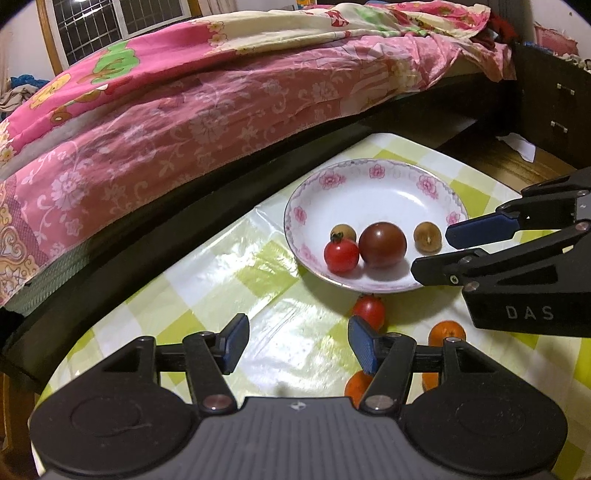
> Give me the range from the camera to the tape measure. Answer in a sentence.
No tape measure in view, so I can't say.
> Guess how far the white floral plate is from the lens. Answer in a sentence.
From the viewpoint of this photo, the white floral plate is 30.3 cm away.
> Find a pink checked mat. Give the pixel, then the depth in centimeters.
I can't find the pink checked mat in this picture.
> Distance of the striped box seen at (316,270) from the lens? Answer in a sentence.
I can't answer that: there isn't a striped box in the photo.
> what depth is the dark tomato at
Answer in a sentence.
From the viewpoint of this photo, the dark tomato is 21.7 cm away.
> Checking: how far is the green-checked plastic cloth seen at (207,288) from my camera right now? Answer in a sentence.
By my estimate, the green-checked plastic cloth seen at (207,288) is 26.2 cm from the camera.
